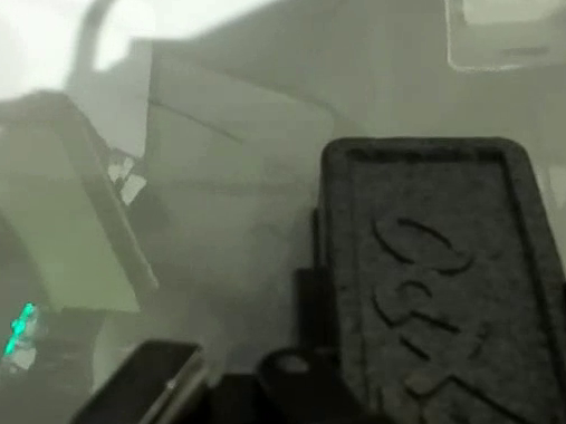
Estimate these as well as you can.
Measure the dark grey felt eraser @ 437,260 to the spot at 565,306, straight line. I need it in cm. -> approximately 2.7cm
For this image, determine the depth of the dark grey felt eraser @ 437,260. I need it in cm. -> approximately 16.3cm
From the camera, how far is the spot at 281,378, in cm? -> approximately 11.9cm
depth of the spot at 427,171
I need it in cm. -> approximately 18.3cm
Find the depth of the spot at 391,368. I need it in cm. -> approximately 14.5cm
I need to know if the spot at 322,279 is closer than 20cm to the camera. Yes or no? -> yes
